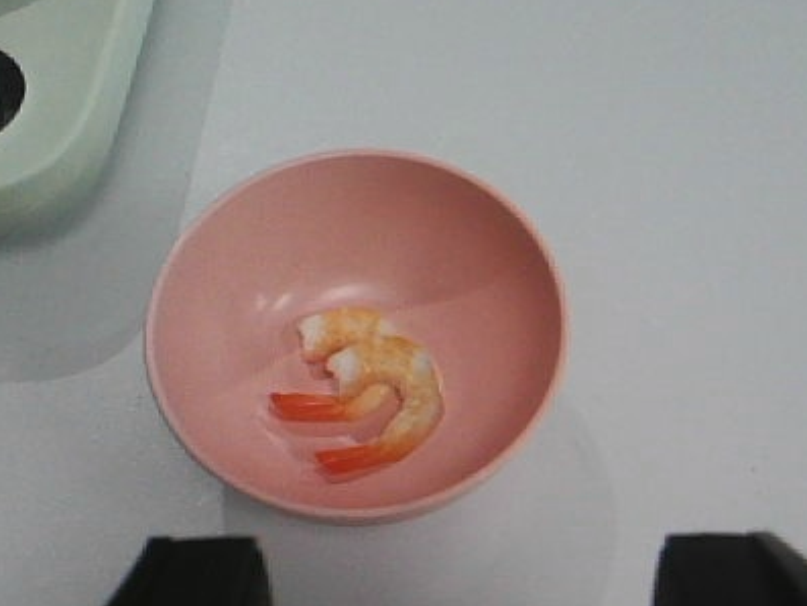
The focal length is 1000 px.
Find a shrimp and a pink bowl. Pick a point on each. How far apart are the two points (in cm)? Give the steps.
Shrimp: pixel (379, 365), depth ≈ 35.5 cm
Pink bowl: pixel (397, 232), depth ≈ 36.8 cm
Offset in the image plane ≈ 4.9 cm
Depth offset = 36.8 − 35.5 = 1.3 cm
Distance = √(offset in the image plane² + depth offset²) = √(4.9² + 1.3²) = 5.1 cm
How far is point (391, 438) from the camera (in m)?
0.352
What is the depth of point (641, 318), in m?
0.391
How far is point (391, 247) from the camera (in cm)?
37.1
